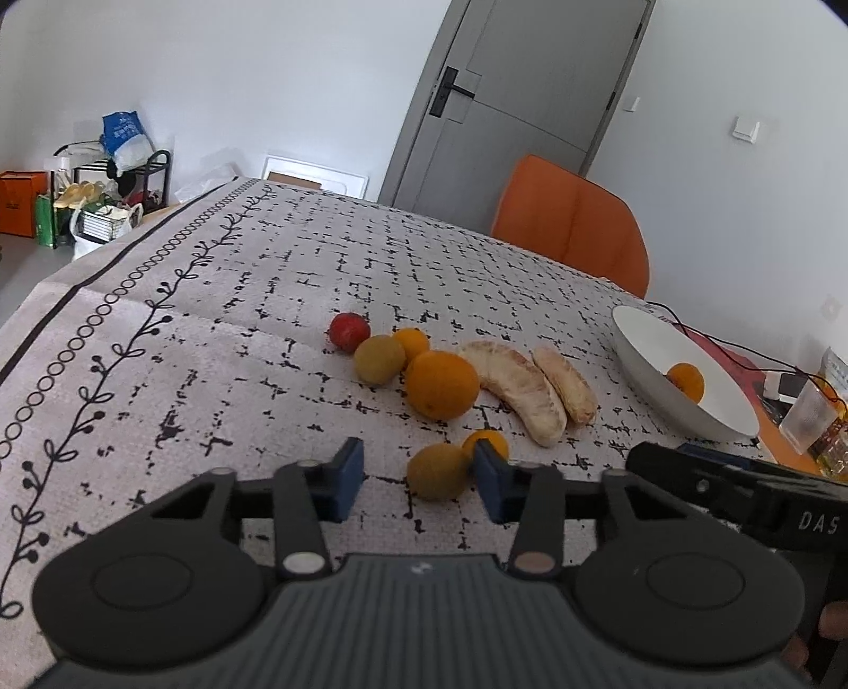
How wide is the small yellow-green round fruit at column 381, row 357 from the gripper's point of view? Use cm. approx. 2.8 centimeters
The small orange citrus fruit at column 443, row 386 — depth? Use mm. approx. 195 millimeters
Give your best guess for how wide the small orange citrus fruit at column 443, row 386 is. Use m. approx. 0.038 meters
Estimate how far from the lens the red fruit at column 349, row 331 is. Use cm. approx. 21.9 centimeters
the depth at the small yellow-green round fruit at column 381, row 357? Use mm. approx. 207 millimeters
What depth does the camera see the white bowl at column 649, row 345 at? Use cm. approx. 39.3 centimeters
